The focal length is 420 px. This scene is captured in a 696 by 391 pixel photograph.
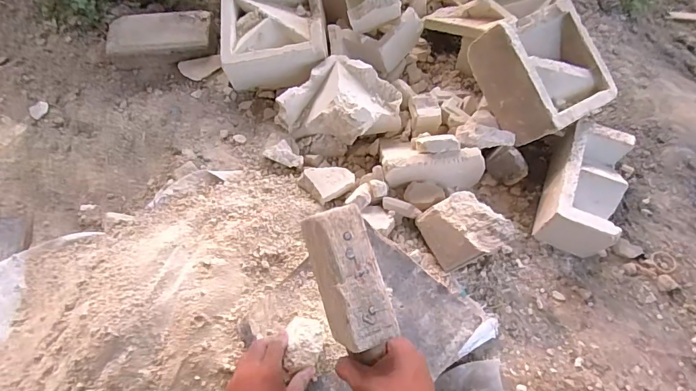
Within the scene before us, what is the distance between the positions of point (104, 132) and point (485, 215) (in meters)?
0.720

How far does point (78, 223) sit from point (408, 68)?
69.2cm

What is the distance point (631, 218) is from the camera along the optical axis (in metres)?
0.727

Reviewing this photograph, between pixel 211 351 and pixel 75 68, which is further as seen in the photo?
pixel 75 68

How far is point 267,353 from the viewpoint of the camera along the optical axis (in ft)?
1.622

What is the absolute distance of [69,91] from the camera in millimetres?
860

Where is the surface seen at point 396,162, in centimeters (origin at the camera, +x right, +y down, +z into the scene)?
(7.9, -5.5, 69.4)

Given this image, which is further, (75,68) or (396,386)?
(75,68)

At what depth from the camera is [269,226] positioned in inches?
25.94

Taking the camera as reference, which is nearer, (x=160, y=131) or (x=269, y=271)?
(x=269, y=271)

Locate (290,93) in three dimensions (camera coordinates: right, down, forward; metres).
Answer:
(-0.103, -0.182, 0.752)

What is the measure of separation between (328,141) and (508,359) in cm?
46.8

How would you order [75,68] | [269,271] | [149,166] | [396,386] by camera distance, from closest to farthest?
[396,386] < [269,271] < [149,166] < [75,68]

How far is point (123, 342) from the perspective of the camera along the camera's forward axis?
54.7 centimetres

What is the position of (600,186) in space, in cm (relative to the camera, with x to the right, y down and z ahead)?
(40.4, -1.5, 67.1)

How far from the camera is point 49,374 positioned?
1.841 ft

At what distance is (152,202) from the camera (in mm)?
715

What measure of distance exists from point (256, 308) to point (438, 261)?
0.295m

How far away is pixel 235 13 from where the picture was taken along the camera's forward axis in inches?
33.05

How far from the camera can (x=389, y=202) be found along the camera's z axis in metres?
0.697

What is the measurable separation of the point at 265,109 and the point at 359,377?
58.0 centimetres

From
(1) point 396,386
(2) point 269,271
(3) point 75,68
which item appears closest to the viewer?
(1) point 396,386

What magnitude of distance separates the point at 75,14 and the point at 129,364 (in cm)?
81.1
